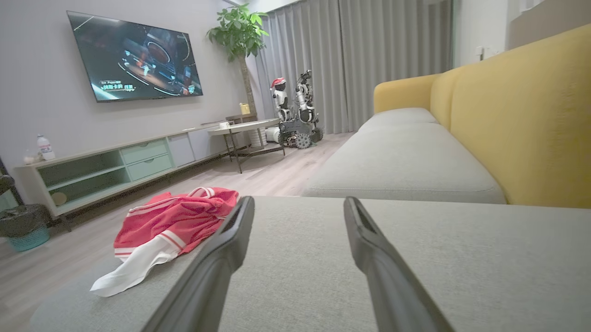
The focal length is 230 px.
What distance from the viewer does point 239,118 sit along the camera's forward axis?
10.001ft

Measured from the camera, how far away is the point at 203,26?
2940mm

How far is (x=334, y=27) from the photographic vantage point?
333.6 centimetres

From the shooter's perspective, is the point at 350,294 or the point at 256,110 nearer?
the point at 350,294

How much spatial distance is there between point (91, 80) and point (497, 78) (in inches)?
104.42

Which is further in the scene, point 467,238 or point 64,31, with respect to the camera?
point 64,31

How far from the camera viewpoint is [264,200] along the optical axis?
0.59 metres

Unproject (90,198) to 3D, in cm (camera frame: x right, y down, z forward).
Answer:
(-156.8, 10.2, 169.7)

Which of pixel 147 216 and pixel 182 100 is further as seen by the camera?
pixel 182 100

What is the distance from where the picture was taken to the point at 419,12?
2.87 metres

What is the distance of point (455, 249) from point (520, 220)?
0.481 feet

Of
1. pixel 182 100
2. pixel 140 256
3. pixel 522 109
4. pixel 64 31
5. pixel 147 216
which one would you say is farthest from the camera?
pixel 182 100

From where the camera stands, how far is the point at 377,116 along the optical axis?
2.25 m

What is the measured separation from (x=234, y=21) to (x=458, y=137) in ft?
10.20

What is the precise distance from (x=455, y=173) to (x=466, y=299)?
1.670 feet

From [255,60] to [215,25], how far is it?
3.027ft

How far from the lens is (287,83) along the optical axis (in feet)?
12.81

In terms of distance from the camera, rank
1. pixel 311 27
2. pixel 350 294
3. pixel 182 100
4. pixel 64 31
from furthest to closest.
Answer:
1. pixel 311 27
2. pixel 182 100
3. pixel 64 31
4. pixel 350 294

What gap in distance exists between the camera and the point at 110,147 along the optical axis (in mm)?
1779

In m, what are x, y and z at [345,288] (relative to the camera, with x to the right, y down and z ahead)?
(0.059, 0.124, 0.272)

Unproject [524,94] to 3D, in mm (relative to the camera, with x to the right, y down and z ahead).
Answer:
(536, -212, 509)

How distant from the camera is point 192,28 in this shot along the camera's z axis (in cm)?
278.4

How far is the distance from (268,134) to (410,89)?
2.16 metres
